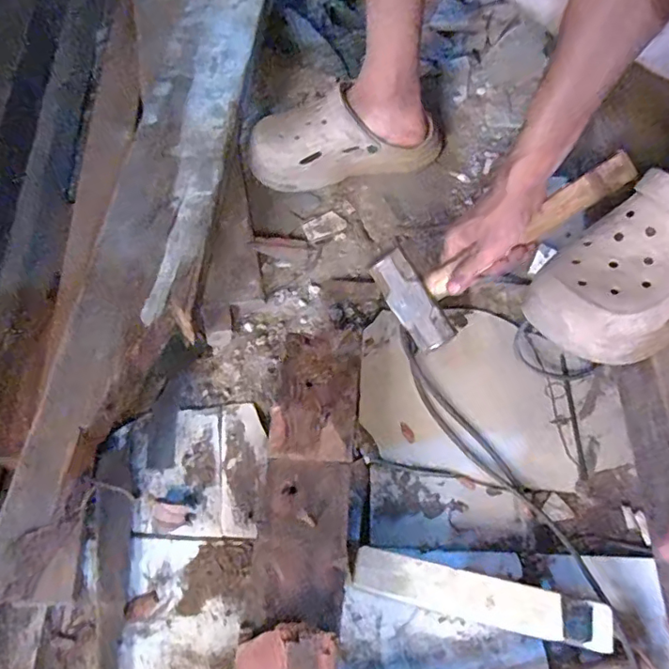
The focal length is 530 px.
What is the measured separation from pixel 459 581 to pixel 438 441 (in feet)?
0.51

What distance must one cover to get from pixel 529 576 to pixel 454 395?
0.20 m

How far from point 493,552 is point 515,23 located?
2.695 feet

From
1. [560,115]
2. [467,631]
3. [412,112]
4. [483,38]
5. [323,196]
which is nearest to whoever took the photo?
[560,115]

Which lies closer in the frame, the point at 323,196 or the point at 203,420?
the point at 203,420

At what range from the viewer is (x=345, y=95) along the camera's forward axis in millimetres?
720

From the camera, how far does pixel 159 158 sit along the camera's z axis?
0.66 meters

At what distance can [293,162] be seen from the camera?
73.9cm

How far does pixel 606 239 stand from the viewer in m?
0.48

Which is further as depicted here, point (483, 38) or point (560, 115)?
point (483, 38)

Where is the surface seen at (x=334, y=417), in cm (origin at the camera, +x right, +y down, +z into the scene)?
(0.0, 7.8, 50.4)

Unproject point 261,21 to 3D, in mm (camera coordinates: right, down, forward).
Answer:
(-112, -481, 820)

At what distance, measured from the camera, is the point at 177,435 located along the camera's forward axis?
0.63 meters

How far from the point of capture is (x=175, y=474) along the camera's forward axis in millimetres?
610

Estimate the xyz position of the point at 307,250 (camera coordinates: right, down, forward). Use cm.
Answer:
(-3.7, -11.7, 74.5)

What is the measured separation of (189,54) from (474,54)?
462 millimetres

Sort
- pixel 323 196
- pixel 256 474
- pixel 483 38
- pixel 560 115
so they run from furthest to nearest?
pixel 483 38 > pixel 323 196 > pixel 256 474 > pixel 560 115

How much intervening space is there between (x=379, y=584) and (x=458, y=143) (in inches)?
25.05

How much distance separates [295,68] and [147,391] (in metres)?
0.56

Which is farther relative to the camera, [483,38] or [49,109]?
[483,38]

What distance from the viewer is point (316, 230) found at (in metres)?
0.76

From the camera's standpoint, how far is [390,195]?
2.510 feet

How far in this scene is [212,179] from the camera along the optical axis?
2.164 ft
